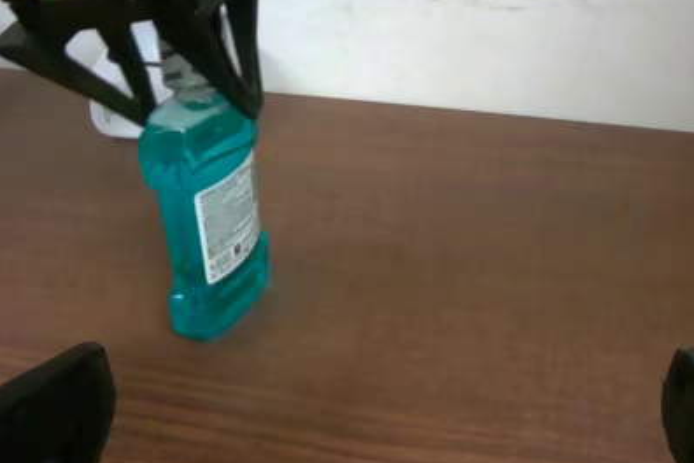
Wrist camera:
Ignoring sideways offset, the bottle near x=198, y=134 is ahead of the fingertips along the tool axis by 17.0 cm.
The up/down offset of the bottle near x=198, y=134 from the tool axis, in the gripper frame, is 2.3 cm down.
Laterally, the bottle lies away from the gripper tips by 8.6 cm left.
